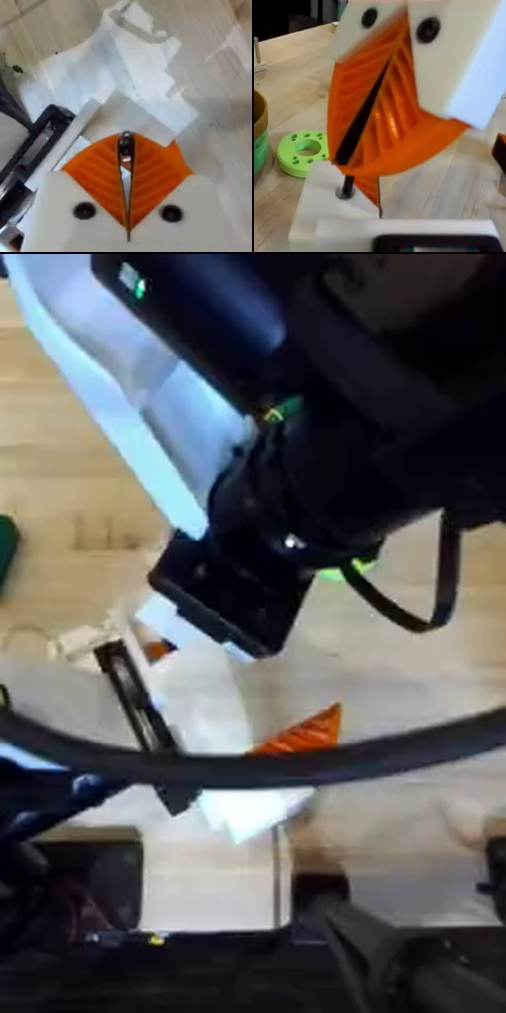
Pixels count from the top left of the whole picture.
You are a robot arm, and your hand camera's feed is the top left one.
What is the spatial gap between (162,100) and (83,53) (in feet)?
0.37

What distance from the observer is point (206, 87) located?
0.38 m

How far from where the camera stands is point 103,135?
8.30 inches

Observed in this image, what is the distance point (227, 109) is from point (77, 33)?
20.0 centimetres

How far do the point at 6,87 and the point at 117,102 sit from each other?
0.24 meters

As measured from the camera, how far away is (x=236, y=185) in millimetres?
381

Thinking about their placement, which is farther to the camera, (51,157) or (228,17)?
(228,17)

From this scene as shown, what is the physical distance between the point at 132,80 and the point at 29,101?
0.13 m

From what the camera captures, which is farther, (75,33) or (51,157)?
(75,33)

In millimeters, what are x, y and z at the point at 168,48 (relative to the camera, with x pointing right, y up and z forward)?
(49, 92, 377)

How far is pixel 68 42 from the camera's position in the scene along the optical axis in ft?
1.28

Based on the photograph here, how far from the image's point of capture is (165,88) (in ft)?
1.25

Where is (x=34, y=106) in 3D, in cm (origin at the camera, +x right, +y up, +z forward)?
(-11.6, 2.5, 40.0)

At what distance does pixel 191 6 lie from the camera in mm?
370

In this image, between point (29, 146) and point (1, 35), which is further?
point (1, 35)

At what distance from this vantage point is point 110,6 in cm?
38.0

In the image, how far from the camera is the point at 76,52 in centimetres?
38.9
